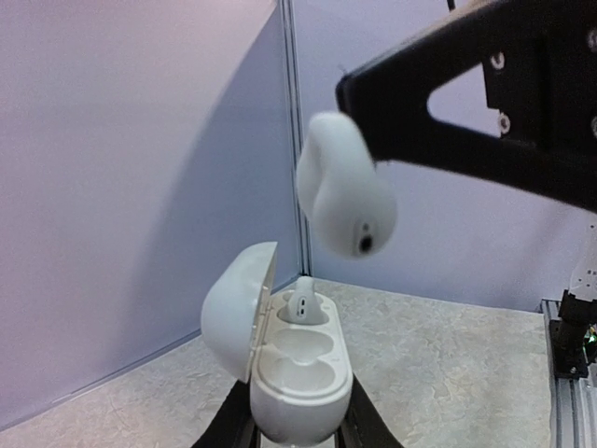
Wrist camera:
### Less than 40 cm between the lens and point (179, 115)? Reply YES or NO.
NO

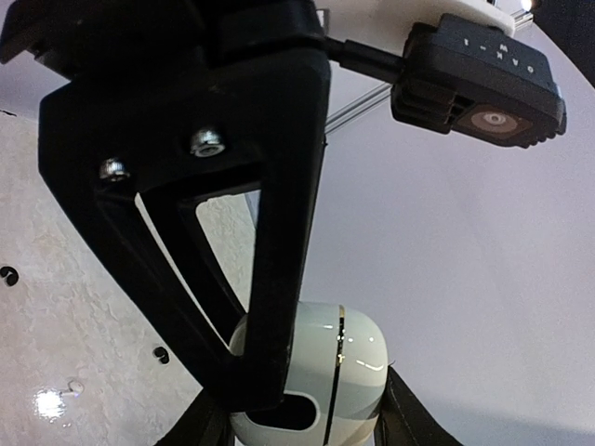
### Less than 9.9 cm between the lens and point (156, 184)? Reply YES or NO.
YES

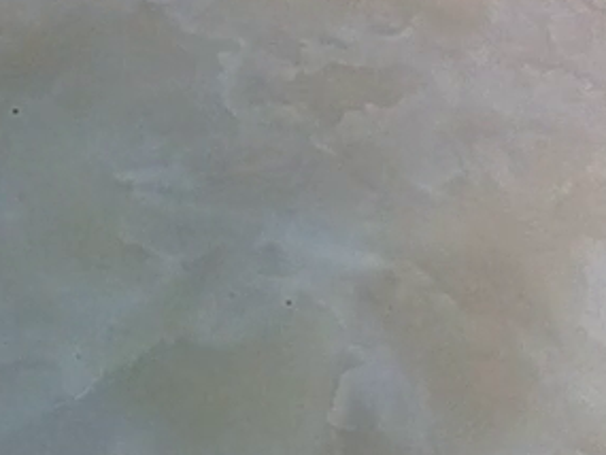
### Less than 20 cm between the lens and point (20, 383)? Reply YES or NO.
YES

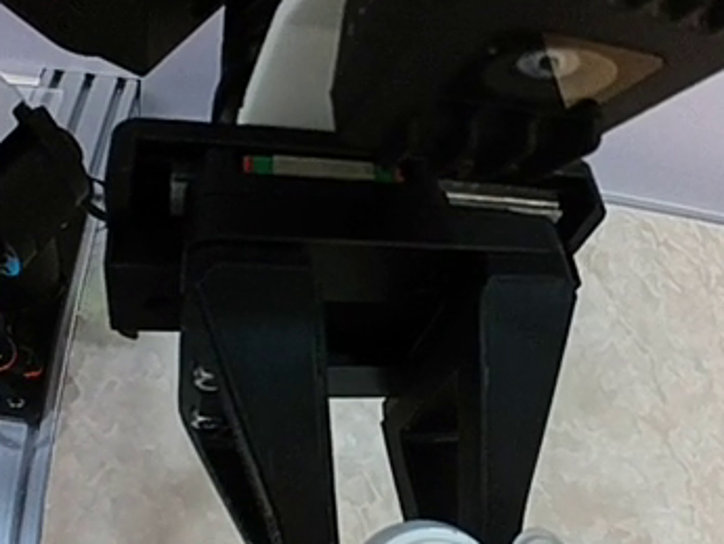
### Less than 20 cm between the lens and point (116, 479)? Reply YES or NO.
NO

